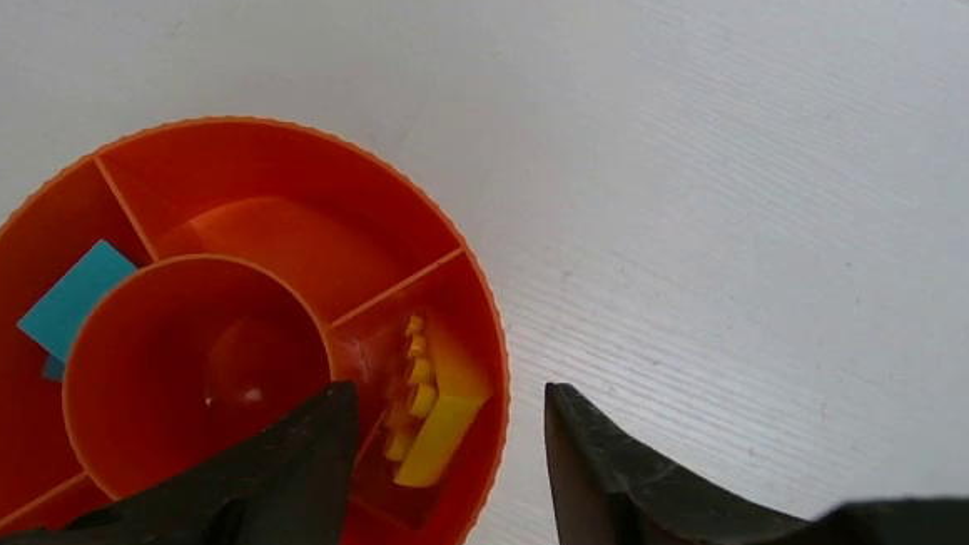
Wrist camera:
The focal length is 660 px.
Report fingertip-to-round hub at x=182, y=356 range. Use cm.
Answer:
9.7 centimetres
